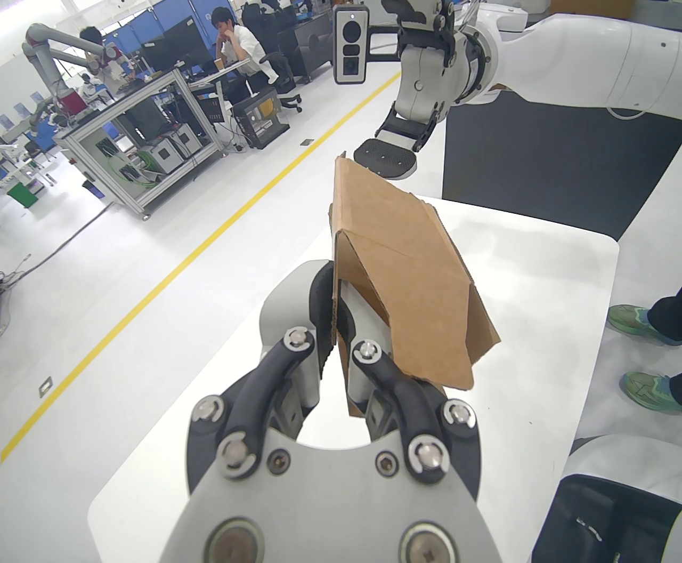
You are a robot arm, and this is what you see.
Prompt: If you measured from the camera, how much farther would the spot at pixel x=75, y=102 be than the spot at pixel x=558, y=261? Answer in a sentence.
Response: The spot at pixel x=75, y=102 is 1.57 m farther back.

Prompt: Find the distance between the spot at pixel x=75, y=282 and the camera. Tell me briefly.
Response: About 2.29 m from the camera.

Prompt: For this image, is the camera closer to the spot at pixel x=236, y=165 or not, when compared with the spot at pixel x=217, y=322?
Response: no

Prompt: Which object, the spot at pixel x=303, y=115 or the spot at pixel x=553, y=80, has more distance to the camera? Answer in a sentence.
Response: That would be the spot at pixel x=303, y=115.

Prompt: What's the distance between the spot at pixel x=236, y=165 and the spot at pixel x=217, y=322? Tell me briefly.
Response: About 1.91 m apart.

